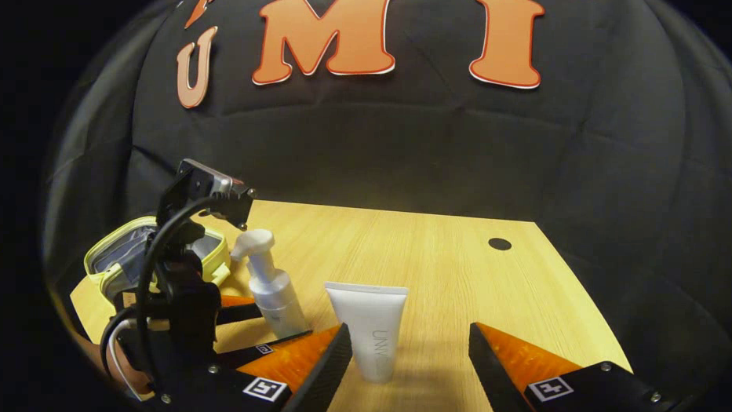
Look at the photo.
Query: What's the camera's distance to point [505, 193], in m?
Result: Around 0.523 m.
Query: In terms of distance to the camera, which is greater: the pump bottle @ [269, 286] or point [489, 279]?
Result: Probably point [489, 279].
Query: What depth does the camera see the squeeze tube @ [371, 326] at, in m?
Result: I'd estimate 0.160 m.
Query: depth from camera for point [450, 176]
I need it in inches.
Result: Around 21.2 in.
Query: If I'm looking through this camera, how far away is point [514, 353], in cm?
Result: Close to 8.4 cm.
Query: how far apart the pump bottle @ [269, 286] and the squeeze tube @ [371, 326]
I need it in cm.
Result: My estimate is 10.6 cm.
